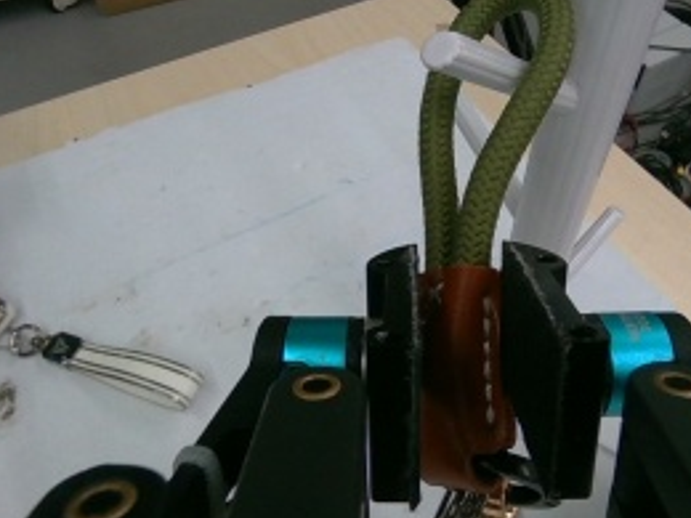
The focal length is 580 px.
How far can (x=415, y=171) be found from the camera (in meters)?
0.383

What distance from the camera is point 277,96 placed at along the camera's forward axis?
0.439m

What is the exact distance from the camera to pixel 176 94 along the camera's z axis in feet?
1.570

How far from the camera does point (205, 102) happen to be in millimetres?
441

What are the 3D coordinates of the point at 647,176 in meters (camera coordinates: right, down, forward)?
(0.214, -0.059, 0.391)

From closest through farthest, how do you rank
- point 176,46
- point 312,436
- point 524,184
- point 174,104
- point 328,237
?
point 312,436, point 524,184, point 328,237, point 174,104, point 176,46

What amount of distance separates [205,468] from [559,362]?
4.5 cm

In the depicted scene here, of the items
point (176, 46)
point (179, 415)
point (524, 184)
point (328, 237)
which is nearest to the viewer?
point (524, 184)

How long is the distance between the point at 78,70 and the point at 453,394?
1.712 meters

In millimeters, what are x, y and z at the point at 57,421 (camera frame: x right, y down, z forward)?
(-141, 80, 297)

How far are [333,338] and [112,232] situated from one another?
1.045ft

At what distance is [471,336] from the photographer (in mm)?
93

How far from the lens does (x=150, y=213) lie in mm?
378

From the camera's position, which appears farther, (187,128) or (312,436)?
(187,128)

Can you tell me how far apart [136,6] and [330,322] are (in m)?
1.886

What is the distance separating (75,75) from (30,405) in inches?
57.74

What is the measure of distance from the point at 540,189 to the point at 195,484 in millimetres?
126

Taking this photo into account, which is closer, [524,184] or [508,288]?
[508,288]

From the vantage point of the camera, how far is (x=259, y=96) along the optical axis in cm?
44.0

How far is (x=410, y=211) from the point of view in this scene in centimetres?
36.3

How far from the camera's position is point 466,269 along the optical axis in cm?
9.5

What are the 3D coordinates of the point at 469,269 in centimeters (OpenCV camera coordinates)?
(2.1, 0.2, 9.5)

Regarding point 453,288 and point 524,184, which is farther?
point 524,184
